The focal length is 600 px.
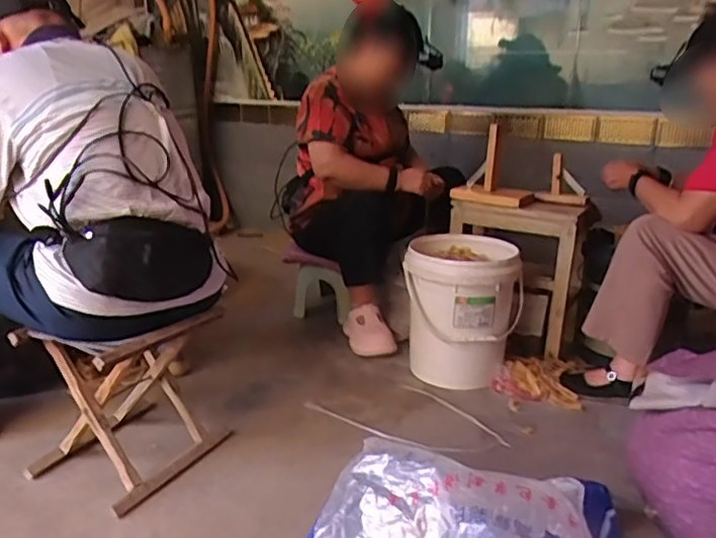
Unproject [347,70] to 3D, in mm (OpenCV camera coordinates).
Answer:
(-36, -667, 2010)

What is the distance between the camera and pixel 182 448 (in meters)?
1.221

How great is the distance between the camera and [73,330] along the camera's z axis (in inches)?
41.66

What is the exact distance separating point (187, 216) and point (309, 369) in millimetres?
659

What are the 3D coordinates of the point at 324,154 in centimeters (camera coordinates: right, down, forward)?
(-9.5, -32.0, 167.1)

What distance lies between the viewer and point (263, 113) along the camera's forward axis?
268.4 centimetres

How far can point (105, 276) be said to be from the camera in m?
1.000

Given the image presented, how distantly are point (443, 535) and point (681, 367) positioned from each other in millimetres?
565

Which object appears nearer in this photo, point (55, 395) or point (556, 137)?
point (55, 395)

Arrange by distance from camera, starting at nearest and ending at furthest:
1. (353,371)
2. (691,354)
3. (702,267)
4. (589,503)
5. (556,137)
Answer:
(589,503), (691,354), (702,267), (353,371), (556,137)

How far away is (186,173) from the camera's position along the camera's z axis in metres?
1.143

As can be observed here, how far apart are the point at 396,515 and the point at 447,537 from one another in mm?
99

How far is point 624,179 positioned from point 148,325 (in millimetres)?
1227

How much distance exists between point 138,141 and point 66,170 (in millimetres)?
135

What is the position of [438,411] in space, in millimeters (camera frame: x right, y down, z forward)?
(192, 339, 1430)

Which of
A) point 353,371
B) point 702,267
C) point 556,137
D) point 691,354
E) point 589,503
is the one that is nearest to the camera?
point 589,503

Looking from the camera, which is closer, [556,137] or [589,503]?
[589,503]

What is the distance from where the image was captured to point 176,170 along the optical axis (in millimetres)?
1133

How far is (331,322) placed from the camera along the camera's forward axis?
1929 mm

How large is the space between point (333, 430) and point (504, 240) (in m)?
0.679

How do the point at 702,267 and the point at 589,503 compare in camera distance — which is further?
the point at 702,267

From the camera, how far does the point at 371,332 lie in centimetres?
172.6

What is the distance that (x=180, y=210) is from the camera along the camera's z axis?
3.675 feet
